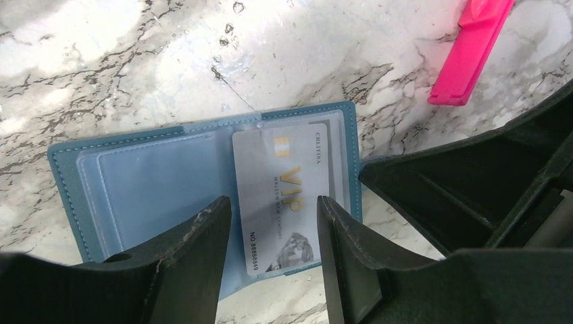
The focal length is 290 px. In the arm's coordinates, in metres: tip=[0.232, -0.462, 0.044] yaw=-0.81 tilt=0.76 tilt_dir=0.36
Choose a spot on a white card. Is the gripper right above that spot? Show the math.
White card: pixel (281, 154)
Where the gripper would land: (266, 194)
Error right in the image ≈ 0.009 m
Error up in the image ≈ 0.021 m
Image right, in the arm's axes = (cos(yaw), sin(yaw)) = (cos(-0.81), sin(-0.81)) = (0.689, -0.724)
Image up, in the arm's axes = (-sin(yaw), cos(yaw)) = (0.724, 0.689)
Move = error right × image right + error up × image up = 0.009 × (0.689, -0.724) + 0.021 × (0.724, 0.689) = (0.021, 0.008) m
New position = tip + move = (0.232, -0.462) + (0.021, 0.008) = (0.253, -0.454) m
Distance to move = √(0.021² + 0.008²) = 0.022 m
Lined up (within 0.02 m)? 0.022 ≥ 0.02, so no
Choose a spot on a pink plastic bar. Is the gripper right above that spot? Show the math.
Pink plastic bar: pixel (472, 54)
Where the gripper would land: (266, 194)
Error right in the image ≈ 0.134 m
Error up in the image ≈ 0.082 m
Image right, in the arm's axes = (cos(yaw), sin(yaw)) = (cos(-0.81), sin(-0.81)) = (0.689, -0.724)
Image up, in the arm's axes = (-sin(yaw), cos(yaw)) = (0.724, 0.689)
Move = error right × image right + error up × image up = 0.134 × (0.689, -0.724) + 0.082 × (0.724, 0.689) = (0.152, -0.041) m
New position = tip + move = (0.232, -0.462) + (0.152, -0.041) = (0.384, -0.503) m
Distance to move = √(0.152² + (-0.041)²) = 0.157 m
Lined up (within 0.02 m)? 0.157 ≥ 0.02, so no
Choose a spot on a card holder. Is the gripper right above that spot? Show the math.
Card holder: pixel (138, 179)
Where the gripper would land: (266, 194)
Error right in the image ≈ -0.063 m
Error up in the image ≈ 0.013 m
Image right, in the arm's axes = (cos(yaw), sin(yaw)) = (cos(-0.81), sin(-0.81)) = (0.689, -0.724)
Image up, in the arm's axes = (-sin(yaw), cos(yaw)) = (0.724, 0.689)
Move = error right × image right + error up × image up = -0.063 × (0.689, -0.724) + 0.013 × (0.724, 0.689) = (-0.034, 0.055) m
New position = tip + move = (0.232, -0.462) + (-0.034, 0.055) = (0.198, -0.407) m
Distance to move = √((-0.034)² + 0.055²) = 0.065 m
Lined up (within 0.02 m)? 0.065 ≥ 0.02, so no
